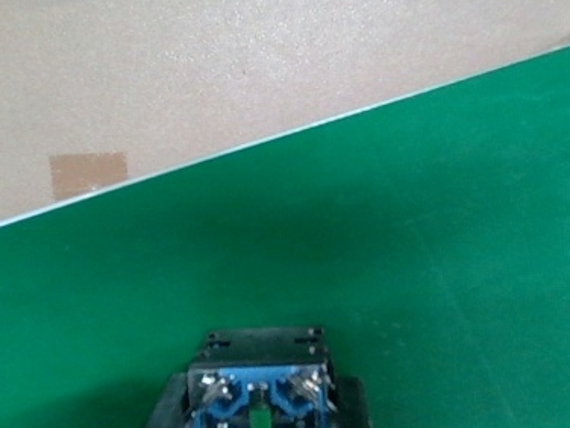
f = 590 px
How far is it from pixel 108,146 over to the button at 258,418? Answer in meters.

0.13 m

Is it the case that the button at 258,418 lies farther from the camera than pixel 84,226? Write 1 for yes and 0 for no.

0

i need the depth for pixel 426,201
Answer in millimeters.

150 mm

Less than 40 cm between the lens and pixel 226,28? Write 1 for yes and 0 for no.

1

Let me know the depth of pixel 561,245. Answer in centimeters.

15 cm

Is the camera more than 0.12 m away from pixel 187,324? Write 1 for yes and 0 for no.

1

